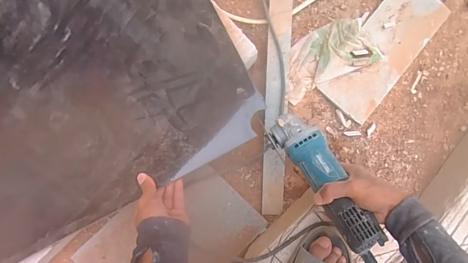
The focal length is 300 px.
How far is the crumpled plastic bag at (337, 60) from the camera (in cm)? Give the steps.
Endpoints: (287, 99), (380, 50)
True size: about 21.0 cm
Size in the image = sqrt((380 - 287)^2 + (99 - 50)^2) = 105 px
Distance = focal length * true size / size in the image = 300 * 21.0 / 105 = 60.0 cm
